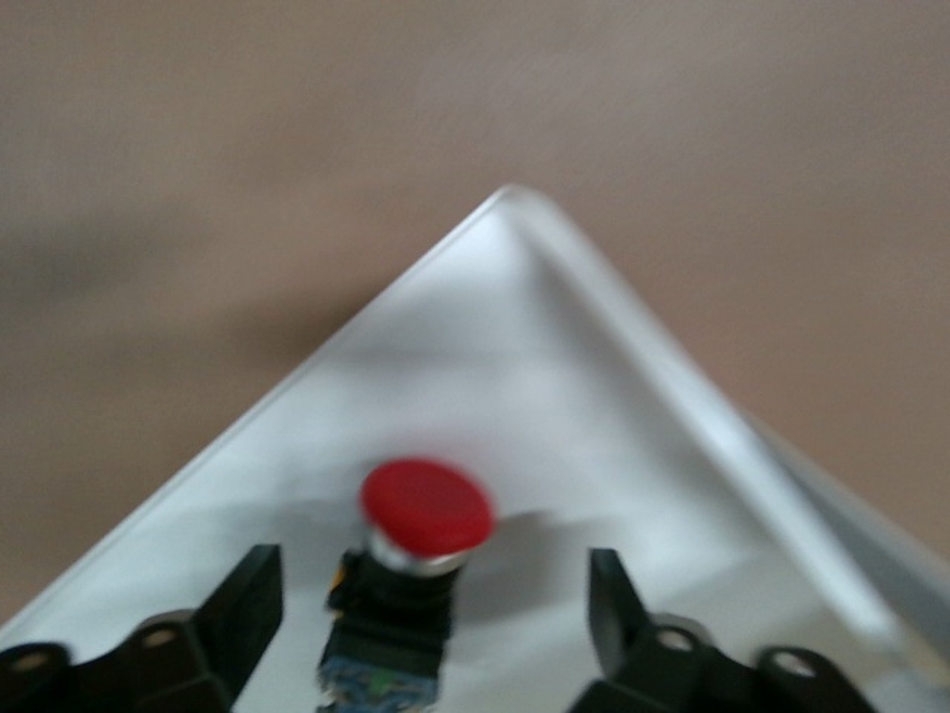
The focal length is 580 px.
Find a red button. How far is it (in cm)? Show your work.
Position in the image: (428, 513)
Edges: (362, 508), (493, 508)
Size in the image = 493 - 362 = 131 px
True size ~ 4.8 cm
Distance from the camera = focal length * true size / size in the image = 580 * 4.8 / 131 = 21.3 cm
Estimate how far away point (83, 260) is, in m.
0.306
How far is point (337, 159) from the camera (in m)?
0.292
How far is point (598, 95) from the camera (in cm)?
28.4
